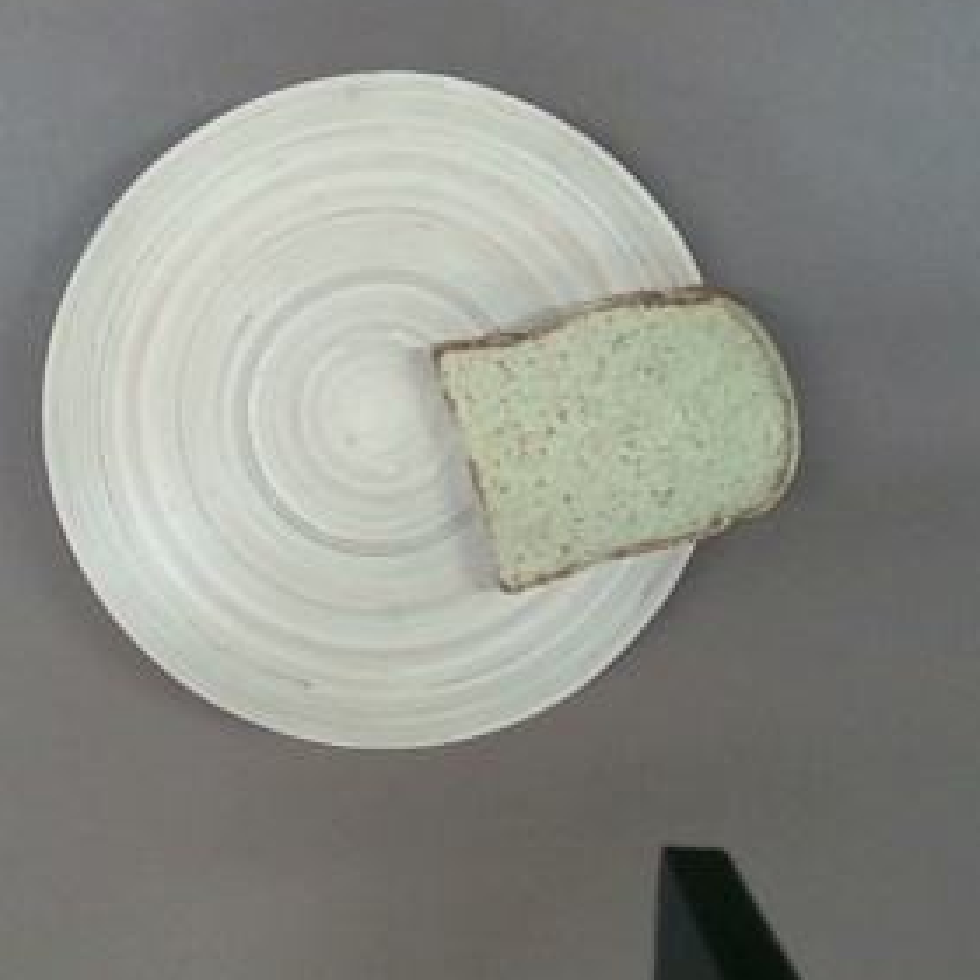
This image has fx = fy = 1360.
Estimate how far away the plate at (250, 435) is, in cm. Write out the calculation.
Physical span ≈ 30.4 cm
Edges: (355, 743), (380, 75)
Span in pixels = sqrt((380 - 355)^2 + (743 - 75)^2) = 668 px
Depth = focal length * physical span / span in pixels = 1360 * 30.4 / 668 = 61.9 cm
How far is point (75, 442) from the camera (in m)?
0.61
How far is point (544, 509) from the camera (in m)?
0.61
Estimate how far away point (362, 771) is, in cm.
67.2
